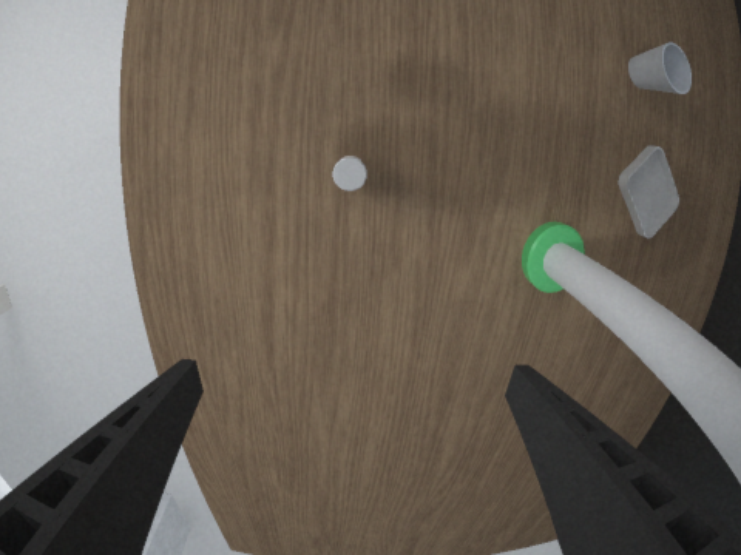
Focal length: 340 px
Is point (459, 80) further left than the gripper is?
No

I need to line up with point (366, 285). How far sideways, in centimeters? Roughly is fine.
2 cm right

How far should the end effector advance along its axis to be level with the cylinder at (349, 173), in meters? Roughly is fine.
0.24 m

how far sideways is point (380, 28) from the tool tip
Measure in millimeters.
32 mm right

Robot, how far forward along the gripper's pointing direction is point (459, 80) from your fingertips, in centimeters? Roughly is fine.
30 cm

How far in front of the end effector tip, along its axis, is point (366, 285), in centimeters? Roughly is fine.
31 cm

